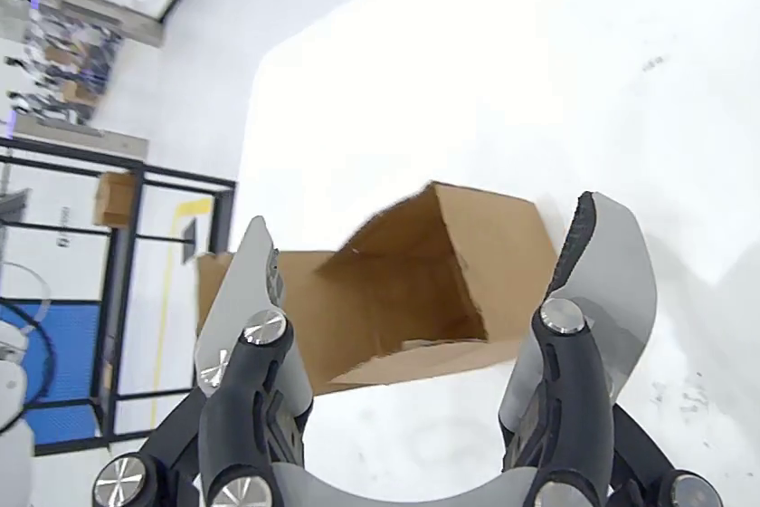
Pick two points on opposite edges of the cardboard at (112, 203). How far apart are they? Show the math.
Real size ≈ 15.6 cm
Opposite edges: (110, 226), (117, 172)
Size in pixels = √((117 − 110)² + (226 − 172)²) = 54 px
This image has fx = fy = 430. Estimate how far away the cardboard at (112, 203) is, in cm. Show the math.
Distance = focal length × real size / size in pixels = 430 × 15.6 / 54 = 124.2 cm
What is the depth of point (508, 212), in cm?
23.1
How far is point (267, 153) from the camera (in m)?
0.568
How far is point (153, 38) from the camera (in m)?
3.766
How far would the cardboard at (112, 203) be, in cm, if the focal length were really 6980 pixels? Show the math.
Distance = focal length × real size / size in pixels = 6980 × 15.6 / 54 = 2016.4 cm
